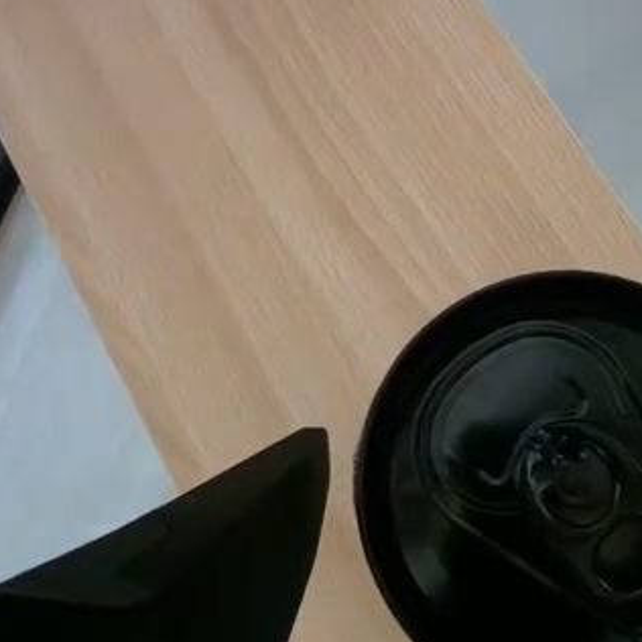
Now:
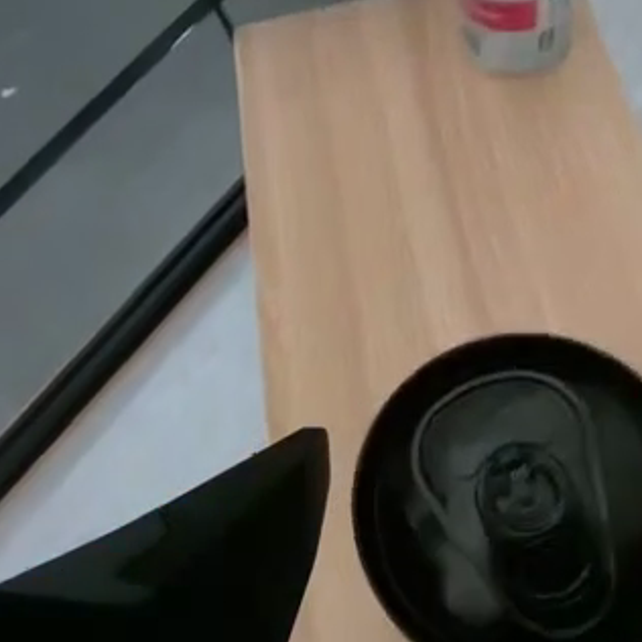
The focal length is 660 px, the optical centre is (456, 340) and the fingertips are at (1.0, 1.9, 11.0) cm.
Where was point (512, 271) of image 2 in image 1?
[372, 177]
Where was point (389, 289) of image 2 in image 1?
[239, 236]
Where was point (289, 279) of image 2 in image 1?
[106, 244]
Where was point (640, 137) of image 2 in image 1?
out of view
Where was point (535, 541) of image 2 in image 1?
[599, 533]
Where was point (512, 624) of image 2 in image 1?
[599, 630]
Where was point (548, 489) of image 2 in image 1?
[601, 469]
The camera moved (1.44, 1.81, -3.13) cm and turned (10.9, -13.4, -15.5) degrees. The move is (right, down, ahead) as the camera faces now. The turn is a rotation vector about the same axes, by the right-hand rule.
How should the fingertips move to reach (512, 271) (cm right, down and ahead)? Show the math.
In image 1: (372, 177)
Lens distortion: small
Without the rotation = (372, 177) rotated by (-10.9, 13.4, 15.5) degrees = (555, 309)
Shift in x = 555 − 512 = 43 px
Pixels from centre = 555 − 456 = 99 px
Depth = (focal length × move right − pixels from centre × move ahead) ÷ shift = (660 × 1.44 − 99 × (-3.13)) ÷ 43 = (950.4 − (-309.87)) ÷ 43 = 1260.27 ÷ 43 = 29.3 cm
Right of the camera = (x − centre x) × depth ÷ focal length = (512 − 456) × 29.3 ÷ 660 = 2.5 cm
Down from the camera = (y − centre y) × depth ÷ focal length = (271 − 340) × 29.3 ÷ 660 = -3.1 cm
Offset = (right, down, depth) − fingertips = (2.5, -3.1, 29.3) − (1.0, 1.9, 11.0) = (1.5, -5.0, 18.3) cm
Between the fingers? no
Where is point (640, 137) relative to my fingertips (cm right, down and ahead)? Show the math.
In image 1: out of view, so can't triangulate
Depth ≈ 31.6 cm
Right of the camera = (x − centre x) × depth ÷ focal length = (640 − 456) × 31.6 ÷ 660 = 8.8 cm
Down from the camera = (y − centre y) × depth ÷ focal length = (137 − 340) × 31.6 ÷ 660 = -9.7 cm
Offset = (right, down, depth) − fingertips = (8.8, -9.7, 31.6) − (1.0, 1.9, 11.0) = (7.8, -11.6, 20.6) cm
Between the fingers? no
